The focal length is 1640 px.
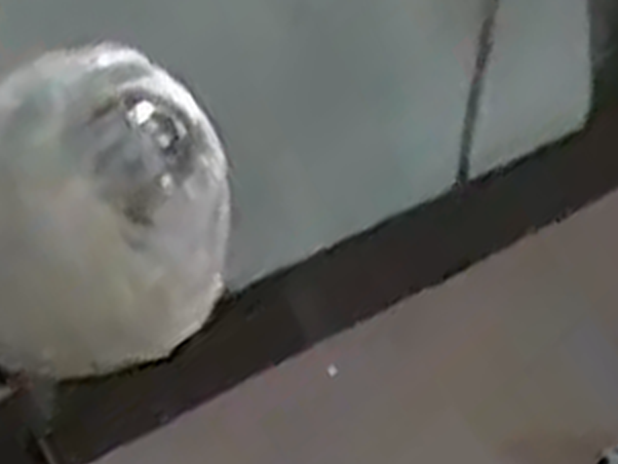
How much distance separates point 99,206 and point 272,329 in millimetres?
1538

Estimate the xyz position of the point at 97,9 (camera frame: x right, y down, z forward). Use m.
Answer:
(-0.178, -0.190, 1.471)

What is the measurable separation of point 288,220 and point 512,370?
47.6cm

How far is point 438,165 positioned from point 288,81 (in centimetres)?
20.8

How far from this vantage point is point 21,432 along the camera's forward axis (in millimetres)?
1511

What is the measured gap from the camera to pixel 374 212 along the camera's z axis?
1.768 m

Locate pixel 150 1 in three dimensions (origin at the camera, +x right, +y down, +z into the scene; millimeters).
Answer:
(-137, -204, 1510)

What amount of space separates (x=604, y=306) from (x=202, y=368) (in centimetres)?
49.9

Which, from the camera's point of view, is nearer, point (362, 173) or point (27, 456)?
point (27, 456)

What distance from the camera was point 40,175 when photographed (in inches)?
8.01

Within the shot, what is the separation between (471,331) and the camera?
133.8cm

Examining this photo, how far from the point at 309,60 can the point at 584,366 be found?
523 millimetres

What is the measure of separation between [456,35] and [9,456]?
0.635m

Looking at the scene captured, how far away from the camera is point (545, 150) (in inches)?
73.10

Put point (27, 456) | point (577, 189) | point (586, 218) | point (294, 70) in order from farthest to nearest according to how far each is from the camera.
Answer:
1. point (577, 189)
2. point (294, 70)
3. point (27, 456)
4. point (586, 218)

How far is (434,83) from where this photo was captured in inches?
69.61

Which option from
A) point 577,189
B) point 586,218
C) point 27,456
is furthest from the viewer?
point 577,189

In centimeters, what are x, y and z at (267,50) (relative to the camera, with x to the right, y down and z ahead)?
(-3.9, -17.9, 166.5)

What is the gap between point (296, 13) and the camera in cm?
166.8

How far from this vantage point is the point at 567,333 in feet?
4.336

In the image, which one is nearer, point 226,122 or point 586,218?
point 586,218

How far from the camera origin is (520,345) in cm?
132.9
